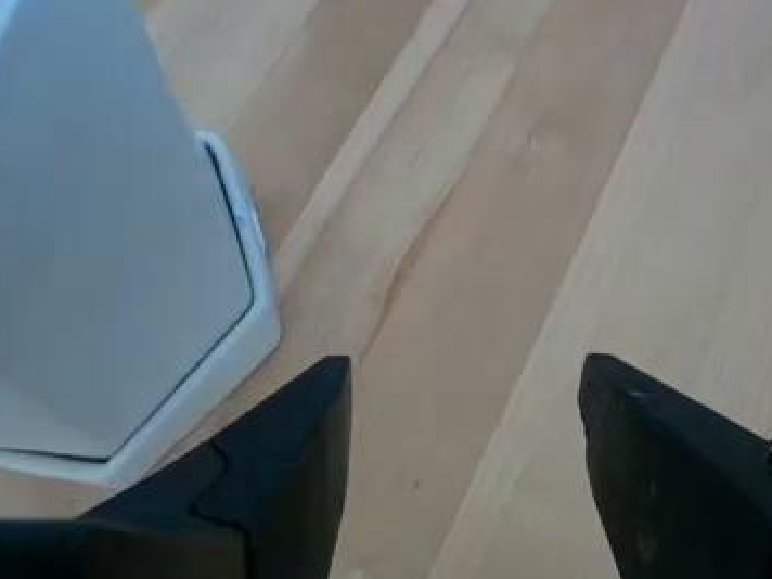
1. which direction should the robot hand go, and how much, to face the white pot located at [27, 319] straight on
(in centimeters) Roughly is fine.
Go 8 centimetres left and 0 centimetres up.
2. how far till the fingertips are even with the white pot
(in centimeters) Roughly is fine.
2 centimetres along the approach axis.
